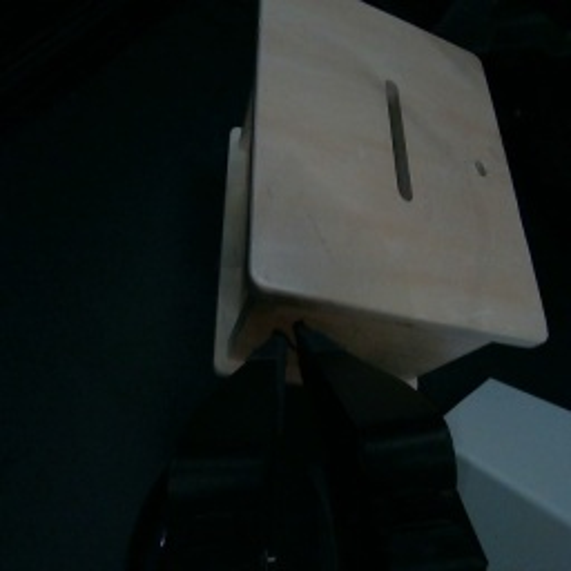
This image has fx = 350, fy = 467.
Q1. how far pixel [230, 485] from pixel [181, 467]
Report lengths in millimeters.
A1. 10 millimeters.

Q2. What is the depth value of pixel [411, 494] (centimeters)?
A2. 7.1 centimeters.

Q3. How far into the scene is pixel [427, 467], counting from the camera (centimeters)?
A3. 7.1 centimeters.

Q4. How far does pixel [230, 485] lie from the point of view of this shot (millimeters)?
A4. 69 millimeters.

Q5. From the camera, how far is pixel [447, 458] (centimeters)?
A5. 7.1 centimeters.

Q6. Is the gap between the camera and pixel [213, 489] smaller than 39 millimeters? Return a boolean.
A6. False

